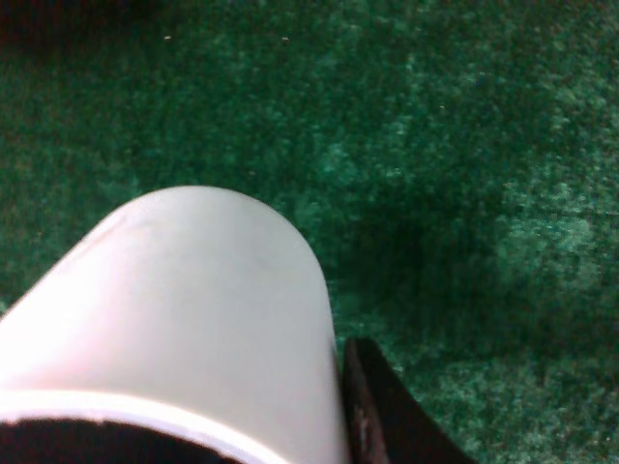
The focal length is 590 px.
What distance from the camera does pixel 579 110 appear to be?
0.27m

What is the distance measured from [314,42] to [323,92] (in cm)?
2.2

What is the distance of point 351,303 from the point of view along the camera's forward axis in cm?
29.1

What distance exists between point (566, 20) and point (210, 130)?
165 mm

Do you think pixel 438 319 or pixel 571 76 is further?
pixel 438 319

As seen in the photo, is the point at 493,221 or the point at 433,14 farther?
the point at 493,221

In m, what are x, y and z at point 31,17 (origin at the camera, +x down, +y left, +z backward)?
(-0.092, 0.120, -0.254)

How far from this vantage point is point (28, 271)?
0.28 m

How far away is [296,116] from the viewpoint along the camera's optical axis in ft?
0.88

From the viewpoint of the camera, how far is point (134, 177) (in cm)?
27.2

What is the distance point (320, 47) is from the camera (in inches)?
10.27

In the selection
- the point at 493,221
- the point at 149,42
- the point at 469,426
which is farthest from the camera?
the point at 469,426

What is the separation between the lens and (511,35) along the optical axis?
10.32 inches

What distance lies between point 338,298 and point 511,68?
133mm

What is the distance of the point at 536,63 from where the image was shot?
26.5 cm

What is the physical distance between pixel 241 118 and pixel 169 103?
3.2 cm

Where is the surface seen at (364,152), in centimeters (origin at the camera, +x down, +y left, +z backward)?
(-3.7, -2.4, -27.3)
